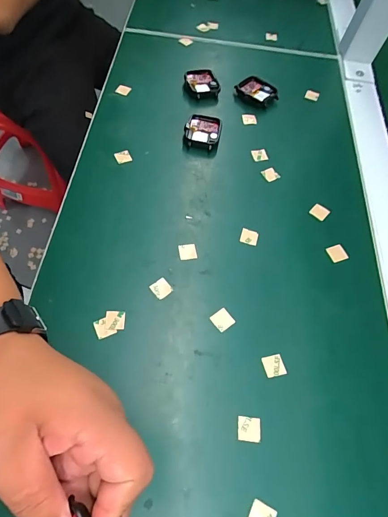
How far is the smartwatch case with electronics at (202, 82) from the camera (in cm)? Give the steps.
Opposite edges: (183, 85), (220, 85)
True size ≈ 4.4 cm
Size in the image = 220 - 183 = 37 px
Focal length ≈ 340 px
Depth = focal length * true size / size in the image = 340 * 4.4 / 37 = 40.4 cm
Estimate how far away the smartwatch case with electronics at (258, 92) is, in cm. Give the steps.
Opposite edges: (240, 81), (277, 100)
True size ≈ 5.0 cm
Size in the image = sqrt((277 - 240)^2 + (100 - 81)^2) = 42 px
Depth = focal length * true size / size in the image = 340 * 5.0 / 42 = 40.5 cm
